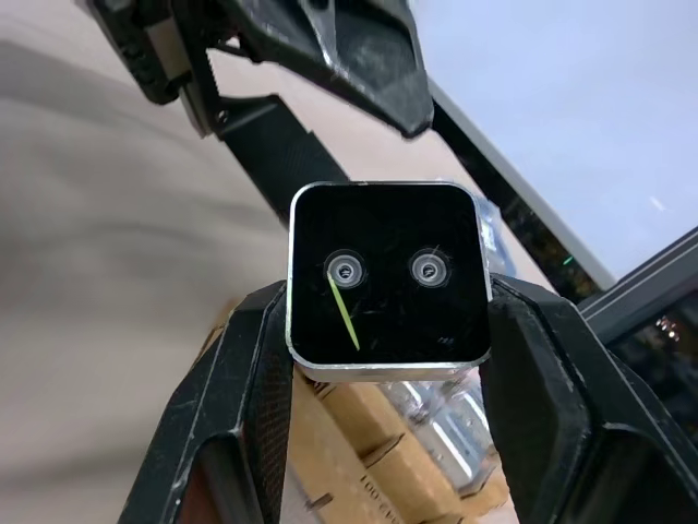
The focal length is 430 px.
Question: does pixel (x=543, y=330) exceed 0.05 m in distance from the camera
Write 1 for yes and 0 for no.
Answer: 1

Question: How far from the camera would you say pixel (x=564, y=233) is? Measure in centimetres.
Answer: 85.4

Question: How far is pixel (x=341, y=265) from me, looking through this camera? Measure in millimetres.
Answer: 94

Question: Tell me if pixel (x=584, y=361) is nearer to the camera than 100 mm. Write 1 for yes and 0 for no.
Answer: 1

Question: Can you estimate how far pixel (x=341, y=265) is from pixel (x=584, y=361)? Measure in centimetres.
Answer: 5.0

